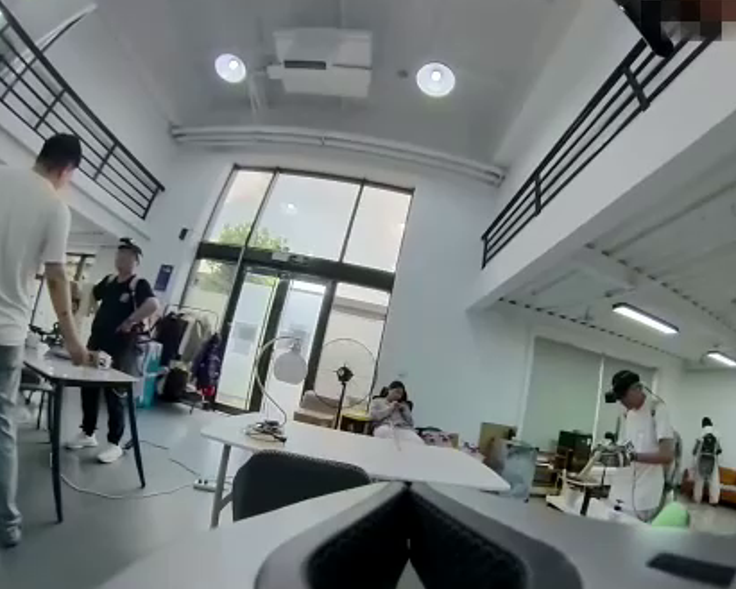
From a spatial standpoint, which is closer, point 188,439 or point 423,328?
point 188,439

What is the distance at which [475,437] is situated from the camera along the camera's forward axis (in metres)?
3.41

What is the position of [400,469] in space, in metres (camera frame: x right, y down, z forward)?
(0.108, 0.634, 0.842)

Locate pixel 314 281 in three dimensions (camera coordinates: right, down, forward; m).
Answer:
(-0.877, -0.215, 4.479)

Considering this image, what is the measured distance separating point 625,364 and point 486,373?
3.21m

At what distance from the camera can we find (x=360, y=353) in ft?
13.49

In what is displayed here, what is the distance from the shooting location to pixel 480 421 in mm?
3489

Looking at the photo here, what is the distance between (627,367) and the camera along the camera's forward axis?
12.430 ft

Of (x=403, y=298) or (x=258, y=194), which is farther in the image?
(x=258, y=194)

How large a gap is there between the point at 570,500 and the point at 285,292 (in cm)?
439.7

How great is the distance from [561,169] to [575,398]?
12.249ft

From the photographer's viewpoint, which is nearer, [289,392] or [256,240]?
[289,392]

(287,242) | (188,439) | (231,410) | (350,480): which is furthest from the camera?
(287,242)

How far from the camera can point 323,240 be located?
4.71 meters

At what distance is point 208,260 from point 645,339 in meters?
8.17

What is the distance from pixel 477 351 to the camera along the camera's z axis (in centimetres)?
383.6

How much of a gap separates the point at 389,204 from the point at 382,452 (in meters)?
4.58

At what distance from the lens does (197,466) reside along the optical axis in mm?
1821

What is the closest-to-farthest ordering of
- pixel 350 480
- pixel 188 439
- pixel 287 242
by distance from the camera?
pixel 350 480 < pixel 188 439 < pixel 287 242

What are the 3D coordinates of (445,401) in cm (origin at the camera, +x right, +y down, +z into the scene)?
(111.6, 154.9, 360.3)

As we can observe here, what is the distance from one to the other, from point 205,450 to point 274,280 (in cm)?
285.4

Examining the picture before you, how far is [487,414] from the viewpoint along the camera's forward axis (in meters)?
3.52

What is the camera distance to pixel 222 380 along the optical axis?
3977mm
